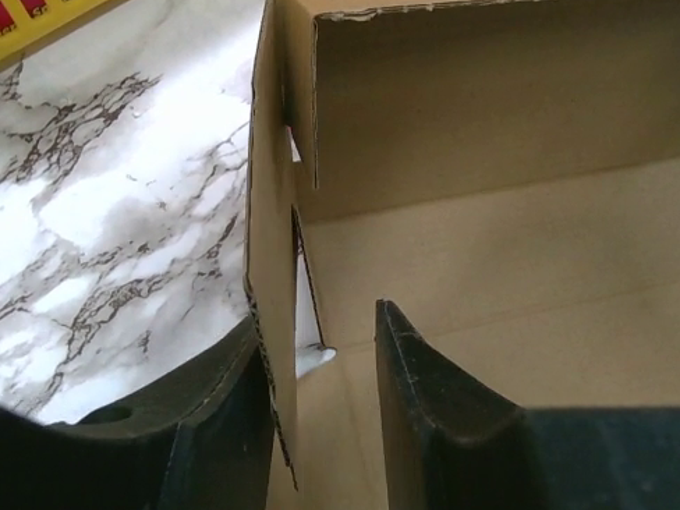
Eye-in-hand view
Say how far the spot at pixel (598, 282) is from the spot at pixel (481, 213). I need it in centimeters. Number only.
5.4
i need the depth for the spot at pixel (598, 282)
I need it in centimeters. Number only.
21.4
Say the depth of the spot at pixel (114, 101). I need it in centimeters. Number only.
23.0
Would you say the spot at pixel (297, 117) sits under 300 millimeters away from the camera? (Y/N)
Y.
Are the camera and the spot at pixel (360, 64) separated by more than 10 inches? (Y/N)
N.
